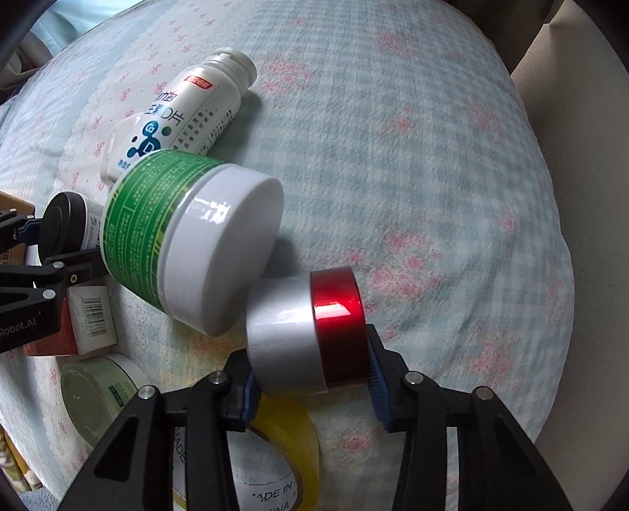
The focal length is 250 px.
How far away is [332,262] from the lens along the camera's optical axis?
4.91 inches

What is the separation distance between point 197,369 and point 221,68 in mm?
175

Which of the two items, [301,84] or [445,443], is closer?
[445,443]

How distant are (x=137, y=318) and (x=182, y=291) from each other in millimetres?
91

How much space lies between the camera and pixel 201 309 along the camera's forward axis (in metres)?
0.070

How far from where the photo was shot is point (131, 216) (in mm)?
65

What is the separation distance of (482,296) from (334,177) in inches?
4.41

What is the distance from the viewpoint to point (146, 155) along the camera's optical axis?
0.077 m

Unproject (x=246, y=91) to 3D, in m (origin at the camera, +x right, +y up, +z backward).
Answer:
(-0.048, 0.118, -0.143)

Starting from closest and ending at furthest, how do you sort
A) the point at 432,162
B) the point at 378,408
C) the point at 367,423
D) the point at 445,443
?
the point at 445,443, the point at 378,408, the point at 367,423, the point at 432,162

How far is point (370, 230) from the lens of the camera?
127 mm

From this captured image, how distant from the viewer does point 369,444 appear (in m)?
0.107

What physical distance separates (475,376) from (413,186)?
4.81 inches

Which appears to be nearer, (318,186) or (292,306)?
(292,306)

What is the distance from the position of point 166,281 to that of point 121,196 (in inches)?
1.49

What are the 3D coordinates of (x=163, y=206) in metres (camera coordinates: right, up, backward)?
(-0.047, 0.016, -0.065)

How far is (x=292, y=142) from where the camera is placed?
0.135 meters

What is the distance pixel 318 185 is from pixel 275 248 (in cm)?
4.2

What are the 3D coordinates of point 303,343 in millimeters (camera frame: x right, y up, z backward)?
(-4, -30, -81)

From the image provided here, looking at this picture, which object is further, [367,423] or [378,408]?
[367,423]

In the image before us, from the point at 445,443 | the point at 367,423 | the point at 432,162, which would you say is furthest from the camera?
the point at 432,162

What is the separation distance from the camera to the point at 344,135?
13.6 cm

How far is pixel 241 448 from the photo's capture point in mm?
106
